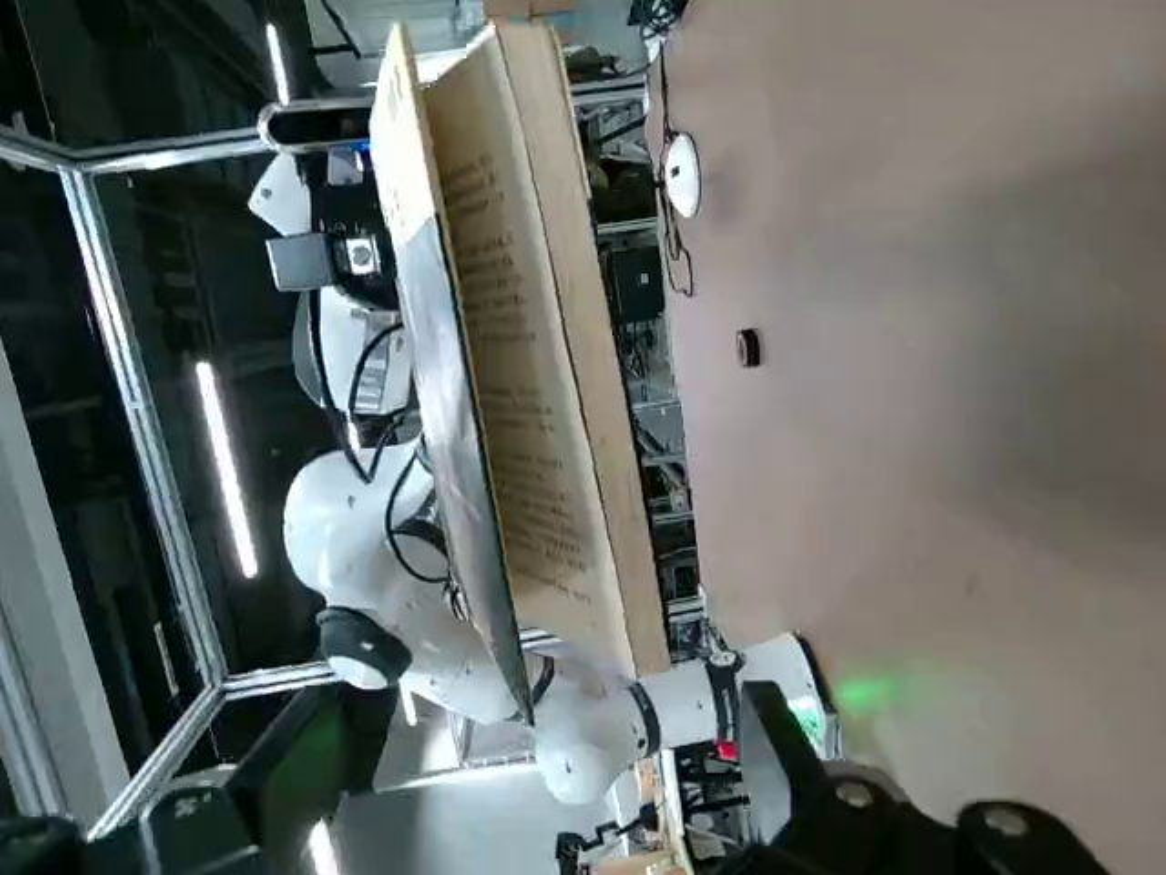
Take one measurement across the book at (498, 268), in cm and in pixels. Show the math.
Real span: about 20.3 cm
Edge pixels: (459, 61), (569, 643)
Span in pixels = sqrt((569 - 459)^2 + (643 - 61)^2) = 592 px
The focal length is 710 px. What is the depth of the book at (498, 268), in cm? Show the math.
Depth = focal length * real span / span in pixels = 710 * 20.3 / 592 = 24.3 cm
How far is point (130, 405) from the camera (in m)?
1.446
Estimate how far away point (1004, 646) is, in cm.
54.9
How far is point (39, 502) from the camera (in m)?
2.483
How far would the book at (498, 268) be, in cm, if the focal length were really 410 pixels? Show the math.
Depth = focal length * real span / span in pixels = 410 * 20.3 / 592 = 14.1 cm
